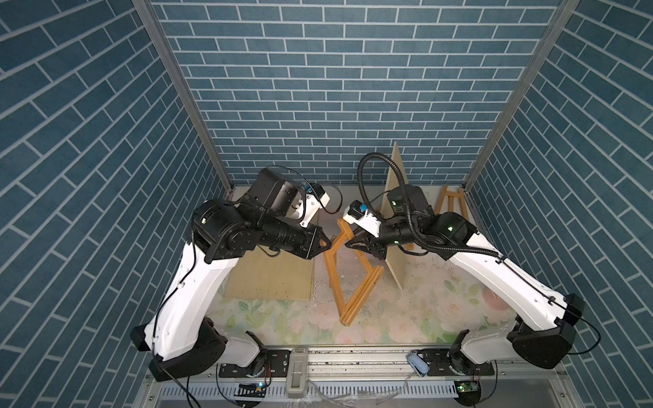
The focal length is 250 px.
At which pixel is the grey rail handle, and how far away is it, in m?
(297, 371), 0.723 m
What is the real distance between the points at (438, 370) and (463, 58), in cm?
99.0
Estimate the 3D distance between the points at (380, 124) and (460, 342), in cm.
79.2
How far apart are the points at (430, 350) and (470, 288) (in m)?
0.282
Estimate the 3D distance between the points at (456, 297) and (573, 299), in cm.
50.5
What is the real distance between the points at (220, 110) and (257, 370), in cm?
89.5
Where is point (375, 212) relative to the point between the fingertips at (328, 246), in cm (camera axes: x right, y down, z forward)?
10.4, -7.7, -1.4
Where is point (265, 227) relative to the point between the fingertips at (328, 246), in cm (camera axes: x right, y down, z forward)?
-9.7, -5.5, -14.8
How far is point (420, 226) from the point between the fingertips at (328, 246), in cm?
20.3
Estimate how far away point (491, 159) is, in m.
1.095
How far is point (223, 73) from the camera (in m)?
0.862
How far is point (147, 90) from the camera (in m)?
0.739
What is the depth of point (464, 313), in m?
0.863
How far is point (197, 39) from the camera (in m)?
0.786
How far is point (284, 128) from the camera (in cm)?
102.2
